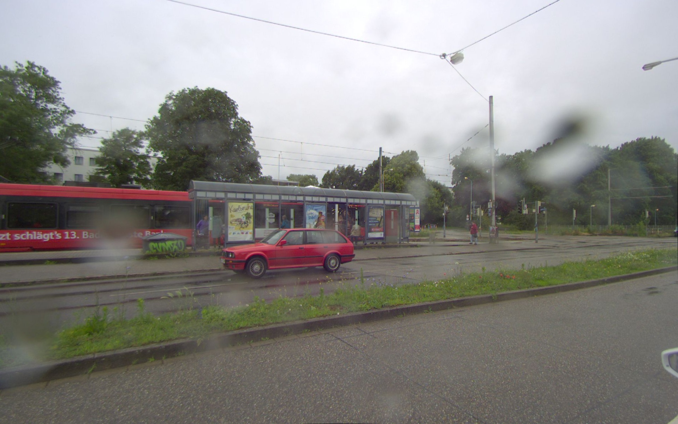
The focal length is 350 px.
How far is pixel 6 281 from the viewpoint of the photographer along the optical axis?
30.0 ft

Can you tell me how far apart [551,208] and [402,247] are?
59.0 m

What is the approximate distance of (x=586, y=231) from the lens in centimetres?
4519

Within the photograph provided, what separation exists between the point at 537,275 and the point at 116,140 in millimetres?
56221

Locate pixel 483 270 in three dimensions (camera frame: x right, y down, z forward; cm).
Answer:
(339, 129, 829)

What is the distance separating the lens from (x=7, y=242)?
52.4 ft

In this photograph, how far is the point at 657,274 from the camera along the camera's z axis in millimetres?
9297

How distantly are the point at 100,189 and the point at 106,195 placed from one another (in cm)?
38

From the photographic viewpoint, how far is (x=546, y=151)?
65.6 meters

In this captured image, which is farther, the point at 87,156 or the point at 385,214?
the point at 87,156

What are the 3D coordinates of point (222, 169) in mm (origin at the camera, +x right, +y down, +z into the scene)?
(-15439, -5686, 45075)

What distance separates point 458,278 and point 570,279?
2.62 metres

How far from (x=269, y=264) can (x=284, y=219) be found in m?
7.88

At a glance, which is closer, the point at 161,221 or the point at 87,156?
the point at 161,221

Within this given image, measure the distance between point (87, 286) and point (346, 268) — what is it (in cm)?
1422

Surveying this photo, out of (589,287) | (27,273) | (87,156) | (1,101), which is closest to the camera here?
(589,287)

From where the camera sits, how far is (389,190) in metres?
72.7

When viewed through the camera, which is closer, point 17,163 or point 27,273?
point 27,273

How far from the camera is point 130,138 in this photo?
51.7 metres

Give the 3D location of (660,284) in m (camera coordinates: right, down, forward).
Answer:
(8.59, 1.80, 9.35)

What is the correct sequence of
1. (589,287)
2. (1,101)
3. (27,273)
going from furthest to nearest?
1. (1,101)
2. (27,273)
3. (589,287)

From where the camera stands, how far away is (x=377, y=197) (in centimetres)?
2036

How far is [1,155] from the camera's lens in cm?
3229
